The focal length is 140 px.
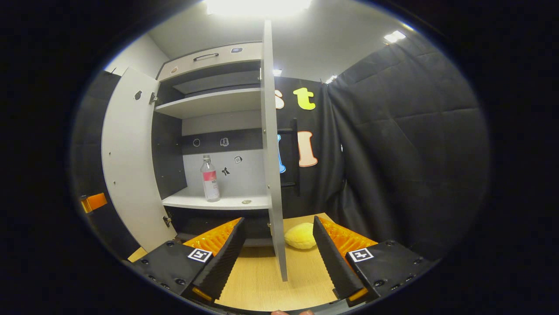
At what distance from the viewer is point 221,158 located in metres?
0.656

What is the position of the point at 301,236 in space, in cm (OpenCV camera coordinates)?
(11.1, 44.4, 61.4)

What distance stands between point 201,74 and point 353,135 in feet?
3.550

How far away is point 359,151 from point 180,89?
1.225 m

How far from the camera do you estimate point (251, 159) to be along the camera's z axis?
0.677 metres

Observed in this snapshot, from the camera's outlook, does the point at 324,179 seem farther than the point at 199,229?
Yes

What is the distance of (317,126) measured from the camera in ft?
3.860

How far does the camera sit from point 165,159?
0.483 m

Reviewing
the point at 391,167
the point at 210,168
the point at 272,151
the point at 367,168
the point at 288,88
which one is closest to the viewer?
the point at 272,151

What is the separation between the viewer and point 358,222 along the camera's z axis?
3.005ft

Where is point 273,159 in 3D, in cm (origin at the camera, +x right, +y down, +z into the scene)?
(-0.9, -0.2, 18.6)

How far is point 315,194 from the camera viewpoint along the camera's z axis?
3.745 feet

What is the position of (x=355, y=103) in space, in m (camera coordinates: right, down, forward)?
(0.581, -0.503, 0.875)

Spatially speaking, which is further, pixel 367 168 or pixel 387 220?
pixel 367 168

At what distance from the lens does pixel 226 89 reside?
57.6cm

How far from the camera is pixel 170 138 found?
51.5 cm

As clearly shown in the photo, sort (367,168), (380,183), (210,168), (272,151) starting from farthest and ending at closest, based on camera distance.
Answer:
(367,168)
(380,183)
(210,168)
(272,151)

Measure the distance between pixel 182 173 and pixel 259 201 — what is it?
475mm

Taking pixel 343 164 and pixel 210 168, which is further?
pixel 343 164

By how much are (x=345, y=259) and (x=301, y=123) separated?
115.2 centimetres

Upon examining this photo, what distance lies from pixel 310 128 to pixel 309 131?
0.118ft

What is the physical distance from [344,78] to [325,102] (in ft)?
1.151

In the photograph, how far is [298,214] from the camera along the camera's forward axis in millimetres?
1058
